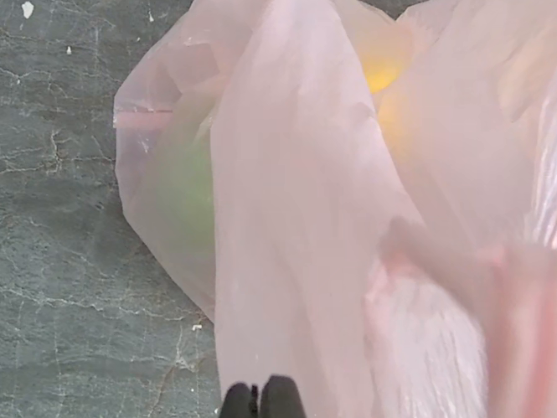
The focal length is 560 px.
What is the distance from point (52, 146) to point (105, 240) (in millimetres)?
56

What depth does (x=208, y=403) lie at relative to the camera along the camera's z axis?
0.29 m

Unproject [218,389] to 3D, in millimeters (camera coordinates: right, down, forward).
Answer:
(-30, 79, 293)

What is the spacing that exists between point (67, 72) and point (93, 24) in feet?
0.11

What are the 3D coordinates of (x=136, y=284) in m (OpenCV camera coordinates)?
(-0.072, 0.033, 0.294)

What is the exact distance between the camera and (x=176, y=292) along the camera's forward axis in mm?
300

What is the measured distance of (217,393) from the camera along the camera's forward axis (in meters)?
0.29

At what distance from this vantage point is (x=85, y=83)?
31.1 cm

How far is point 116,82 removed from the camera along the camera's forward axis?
0.32m

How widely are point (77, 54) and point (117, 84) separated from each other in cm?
2.9

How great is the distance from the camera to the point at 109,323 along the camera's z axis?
286 millimetres

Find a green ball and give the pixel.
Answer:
(185, 188)

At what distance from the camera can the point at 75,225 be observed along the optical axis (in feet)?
0.96

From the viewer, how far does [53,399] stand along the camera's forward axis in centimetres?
27.0
